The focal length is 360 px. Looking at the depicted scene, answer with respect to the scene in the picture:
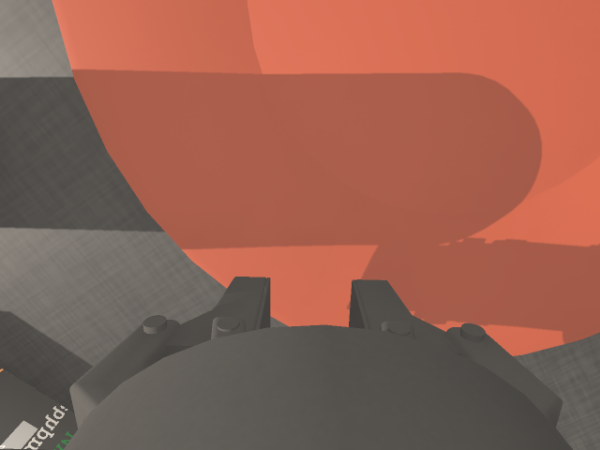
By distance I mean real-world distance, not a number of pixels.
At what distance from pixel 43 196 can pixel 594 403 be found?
24.9 centimetres

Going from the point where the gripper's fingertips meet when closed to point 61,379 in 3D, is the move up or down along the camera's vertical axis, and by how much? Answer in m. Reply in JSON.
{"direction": "down", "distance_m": 0.042}

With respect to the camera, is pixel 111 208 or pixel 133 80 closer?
pixel 133 80

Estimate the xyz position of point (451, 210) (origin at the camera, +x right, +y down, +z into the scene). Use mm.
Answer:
(56, -5, 134)

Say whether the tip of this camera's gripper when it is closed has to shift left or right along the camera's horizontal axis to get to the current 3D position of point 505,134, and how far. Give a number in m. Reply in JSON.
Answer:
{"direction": "right", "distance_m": 0.069}

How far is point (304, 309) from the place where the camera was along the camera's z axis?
0.130 meters

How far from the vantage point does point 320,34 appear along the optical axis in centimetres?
11.7

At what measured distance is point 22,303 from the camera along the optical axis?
0.148 m

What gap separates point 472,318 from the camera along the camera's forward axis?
13.4 cm

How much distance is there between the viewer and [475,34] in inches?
4.62

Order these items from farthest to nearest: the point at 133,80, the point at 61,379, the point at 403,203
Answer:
1. the point at 61,379
2. the point at 403,203
3. the point at 133,80

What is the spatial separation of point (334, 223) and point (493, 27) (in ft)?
0.270

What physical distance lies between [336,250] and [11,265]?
12.9 cm

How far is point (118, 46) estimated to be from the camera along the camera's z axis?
0.108 metres

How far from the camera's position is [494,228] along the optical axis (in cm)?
13.4

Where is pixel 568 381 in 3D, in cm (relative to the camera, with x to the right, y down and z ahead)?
(11.9, 6.9, 16.0)

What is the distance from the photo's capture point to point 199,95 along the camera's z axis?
0.116 m

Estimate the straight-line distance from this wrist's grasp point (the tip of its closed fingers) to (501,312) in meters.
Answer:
0.077

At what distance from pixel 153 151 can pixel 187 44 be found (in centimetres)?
3.5

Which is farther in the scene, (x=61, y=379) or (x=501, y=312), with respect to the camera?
(x=61, y=379)

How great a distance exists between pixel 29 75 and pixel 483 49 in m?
0.154

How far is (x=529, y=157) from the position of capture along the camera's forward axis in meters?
0.129

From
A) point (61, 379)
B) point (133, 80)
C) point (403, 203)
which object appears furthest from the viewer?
point (61, 379)

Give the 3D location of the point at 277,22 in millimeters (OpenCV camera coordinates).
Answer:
(-7, -65, 116)

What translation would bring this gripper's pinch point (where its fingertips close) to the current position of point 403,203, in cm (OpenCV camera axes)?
(3.5, -3.4, 2.8)

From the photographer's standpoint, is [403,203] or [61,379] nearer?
[403,203]

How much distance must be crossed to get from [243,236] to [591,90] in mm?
129
